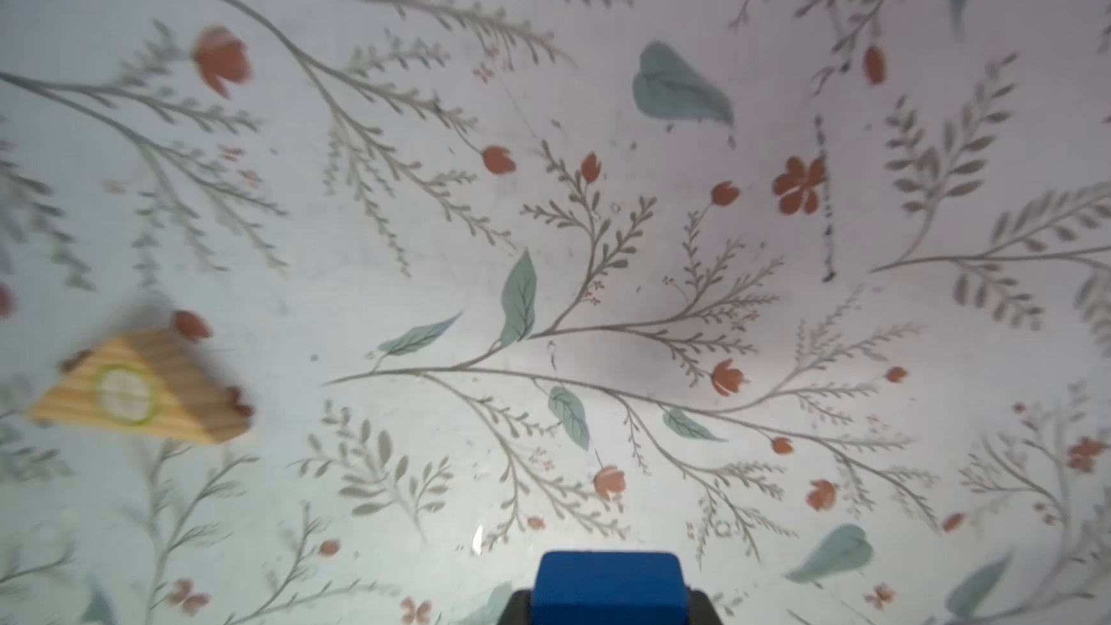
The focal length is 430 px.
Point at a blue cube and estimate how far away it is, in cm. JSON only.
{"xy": [608, 599], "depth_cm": 8.1}
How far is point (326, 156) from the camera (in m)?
0.13
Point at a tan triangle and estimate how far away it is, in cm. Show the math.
Pixel: (137, 387)
Endpoints: (136, 434), (149, 331)
Size in pixels = sqrt((149 - 136)^2 + (434 - 331)^2) = 104 px
Actual size: about 3.0 cm
Depth = focal length * actual size / size in pixels = 430 * 3.0 / 104 = 12.4 cm
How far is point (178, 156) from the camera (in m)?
0.13
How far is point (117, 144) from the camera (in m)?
0.12
